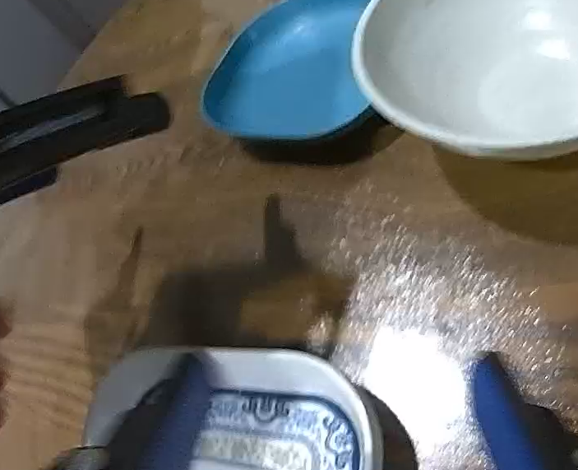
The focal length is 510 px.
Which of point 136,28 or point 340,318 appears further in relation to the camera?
point 136,28

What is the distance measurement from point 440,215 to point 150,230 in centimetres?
18.0

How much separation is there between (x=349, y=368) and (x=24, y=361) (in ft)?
0.822

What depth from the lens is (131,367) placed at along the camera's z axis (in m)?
0.219

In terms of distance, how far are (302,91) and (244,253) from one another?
10.6cm

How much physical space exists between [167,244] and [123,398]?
0.108 metres

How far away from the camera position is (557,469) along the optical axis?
7.2 cm

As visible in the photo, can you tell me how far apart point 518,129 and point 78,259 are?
29.3 cm

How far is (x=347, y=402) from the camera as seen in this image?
16.8 cm

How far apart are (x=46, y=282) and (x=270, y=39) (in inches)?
9.44

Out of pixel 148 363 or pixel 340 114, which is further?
pixel 340 114

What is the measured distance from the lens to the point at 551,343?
0.536ft

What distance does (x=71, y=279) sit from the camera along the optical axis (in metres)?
0.333

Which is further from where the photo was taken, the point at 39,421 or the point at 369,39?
the point at 39,421

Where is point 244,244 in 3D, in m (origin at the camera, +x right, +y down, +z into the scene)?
(-0.023, 0.005, 0.263)

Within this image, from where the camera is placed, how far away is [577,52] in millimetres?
200

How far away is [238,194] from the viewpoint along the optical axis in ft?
0.931

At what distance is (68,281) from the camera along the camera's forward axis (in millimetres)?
334

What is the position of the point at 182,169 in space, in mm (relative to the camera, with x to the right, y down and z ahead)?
(-70, -42, 324)

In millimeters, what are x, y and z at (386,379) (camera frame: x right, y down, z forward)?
(37, 57, 190)

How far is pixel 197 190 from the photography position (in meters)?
0.305

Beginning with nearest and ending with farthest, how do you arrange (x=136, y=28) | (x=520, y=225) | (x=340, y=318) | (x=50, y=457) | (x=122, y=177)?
(x=520, y=225), (x=340, y=318), (x=50, y=457), (x=122, y=177), (x=136, y=28)

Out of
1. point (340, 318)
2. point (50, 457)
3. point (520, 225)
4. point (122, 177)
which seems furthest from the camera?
point (122, 177)
